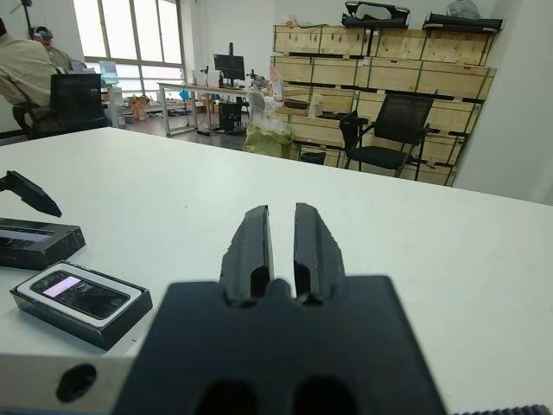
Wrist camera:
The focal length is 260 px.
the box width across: 54 mm
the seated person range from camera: 1763 mm
